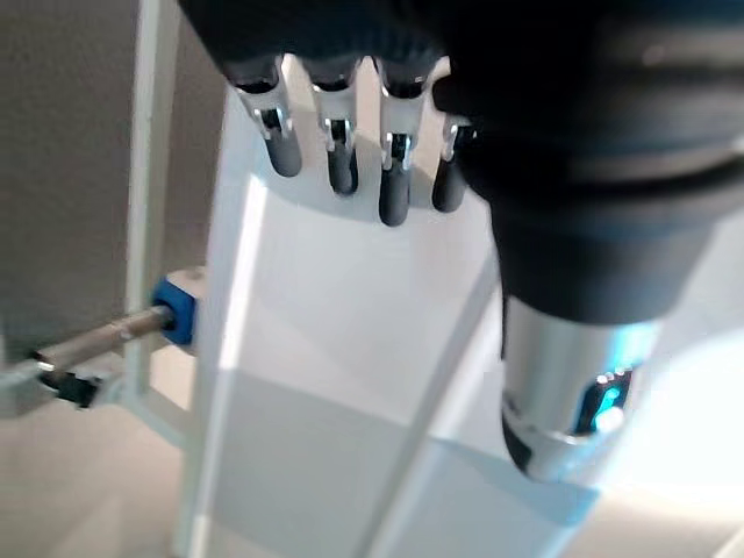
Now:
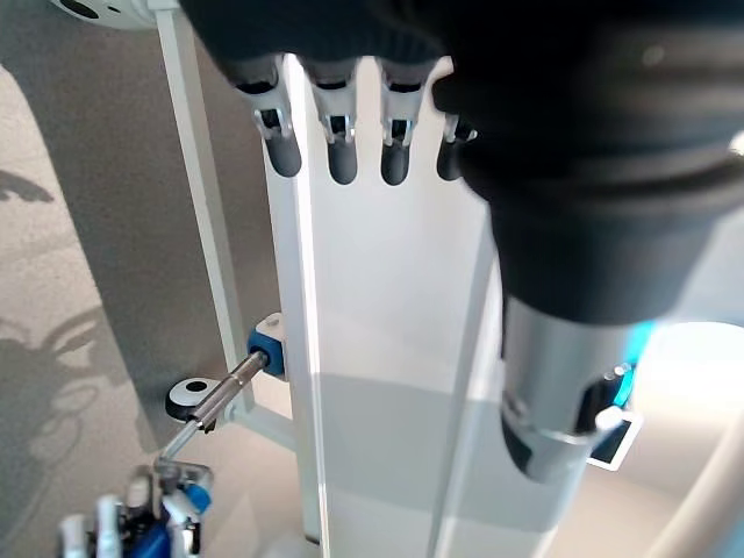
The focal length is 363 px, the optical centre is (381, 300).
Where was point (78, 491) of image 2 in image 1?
out of view
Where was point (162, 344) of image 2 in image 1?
[49, 290]
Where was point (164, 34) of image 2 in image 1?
out of view
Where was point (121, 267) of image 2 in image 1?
[20, 181]
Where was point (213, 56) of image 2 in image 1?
on the gripper
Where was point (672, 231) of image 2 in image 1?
on the gripper
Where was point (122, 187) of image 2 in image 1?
[50, 86]
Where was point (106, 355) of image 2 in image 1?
out of view
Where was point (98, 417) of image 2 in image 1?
out of view
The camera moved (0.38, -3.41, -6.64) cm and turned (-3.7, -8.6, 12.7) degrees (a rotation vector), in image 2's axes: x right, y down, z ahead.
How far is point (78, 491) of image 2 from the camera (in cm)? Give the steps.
Same point in image 1: out of view, so can't triangulate
Depth by eye ≈ 59.4 cm
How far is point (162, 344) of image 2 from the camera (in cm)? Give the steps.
Same point in image 1: (49, 290)
Lens distortion: small
With the camera's turn undone = (49, 290) rotated by (3.7, 8.6, -12.7) degrees = (140, 329)
Shift in x = 140 − 162 = -22 px
Pixels from centre = 140 − 381 = -241 px
Depth = (focal length × move right − pixels from centre × move ahead) ÷ shift = (363 × 0.38 − (-241) × (-6.64)) ÷ (-22) = (137.94 − 1600.24) ÷ (-22) = -1462.3 ÷ (-22) = 66.5 cm
